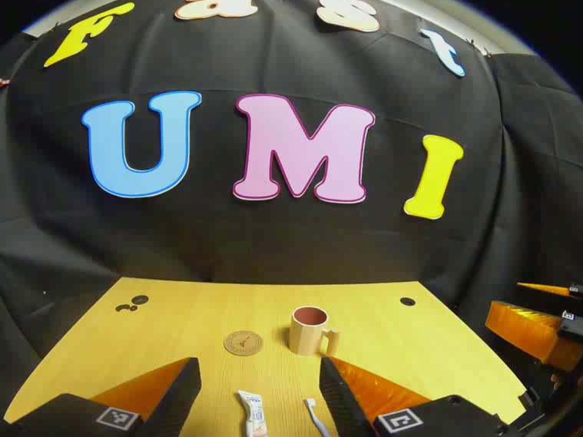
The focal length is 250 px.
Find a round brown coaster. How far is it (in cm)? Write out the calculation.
Position in the image: (243, 343)
Edges: (223, 343), (263, 343)
Apparent size = 263 - 223 = 40 px
Real size ~ 8.9 cm
Depth = focal length * real size / apparent size = 250 * 8.9 / 40 = 55.6 cm
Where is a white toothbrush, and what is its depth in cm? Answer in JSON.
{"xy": [323, 430], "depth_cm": 29.2}
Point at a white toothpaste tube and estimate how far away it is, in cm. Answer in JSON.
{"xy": [253, 423], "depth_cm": 30.2}
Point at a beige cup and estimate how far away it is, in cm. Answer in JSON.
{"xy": [311, 330], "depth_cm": 46.1}
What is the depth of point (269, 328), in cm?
58.3
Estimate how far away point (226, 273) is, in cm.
77.8
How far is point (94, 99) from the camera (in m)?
0.418
